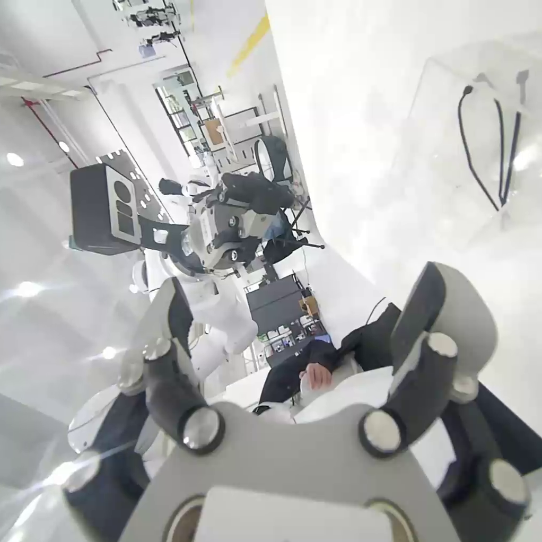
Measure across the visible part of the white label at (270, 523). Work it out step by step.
Actual size: about 3.5 cm
Edges: (199, 523), (390, 523)
Size in pixels = 390 - 199 = 191 px
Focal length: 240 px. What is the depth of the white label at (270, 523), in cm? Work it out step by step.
Depth = focal length * actual size / size in pixels = 240 * 3.5 / 191 = 4.4 cm
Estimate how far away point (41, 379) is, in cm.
299.8
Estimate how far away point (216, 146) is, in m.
2.62
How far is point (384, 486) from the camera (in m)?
0.05
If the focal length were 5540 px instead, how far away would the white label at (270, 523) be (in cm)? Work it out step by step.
Depth = focal length * actual size / size in pixels = 5540 * 3.5 / 191 = 101.5 cm
